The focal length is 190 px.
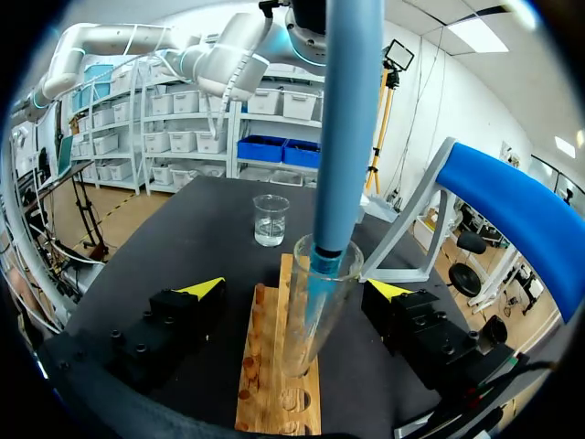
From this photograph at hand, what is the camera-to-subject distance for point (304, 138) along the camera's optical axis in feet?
6.963

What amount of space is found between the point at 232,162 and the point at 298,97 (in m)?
0.858

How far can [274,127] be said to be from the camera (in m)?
2.060

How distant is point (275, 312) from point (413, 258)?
347mm

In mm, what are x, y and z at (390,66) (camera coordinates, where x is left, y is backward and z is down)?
(-778, -1099, -1214)

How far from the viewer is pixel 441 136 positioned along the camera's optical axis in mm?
2008

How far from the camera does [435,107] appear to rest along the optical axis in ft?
5.948

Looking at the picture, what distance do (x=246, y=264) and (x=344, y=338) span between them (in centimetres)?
19.9

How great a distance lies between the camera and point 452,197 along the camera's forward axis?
23.0 cm

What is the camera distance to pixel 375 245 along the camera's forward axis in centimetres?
41.4

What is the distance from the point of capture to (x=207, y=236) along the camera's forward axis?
361mm

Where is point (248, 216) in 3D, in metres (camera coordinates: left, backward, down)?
(0.115, -0.450, 0.006)

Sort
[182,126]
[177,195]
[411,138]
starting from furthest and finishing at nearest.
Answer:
[411,138] → [182,126] → [177,195]

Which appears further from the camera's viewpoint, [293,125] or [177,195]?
[293,125]

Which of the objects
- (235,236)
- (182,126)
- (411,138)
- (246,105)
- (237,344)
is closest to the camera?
(237,344)

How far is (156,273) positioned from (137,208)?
2046mm

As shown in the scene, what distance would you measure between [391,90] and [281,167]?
1474 mm

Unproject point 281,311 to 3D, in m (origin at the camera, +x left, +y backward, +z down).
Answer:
(0.014, -0.159, 0.089)

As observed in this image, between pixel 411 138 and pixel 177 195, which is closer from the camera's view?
pixel 177 195

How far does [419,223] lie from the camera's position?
189.5 centimetres

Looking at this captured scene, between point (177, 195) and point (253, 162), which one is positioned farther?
point (253, 162)

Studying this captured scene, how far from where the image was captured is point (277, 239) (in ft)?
1.195

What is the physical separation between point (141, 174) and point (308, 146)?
7.207ft
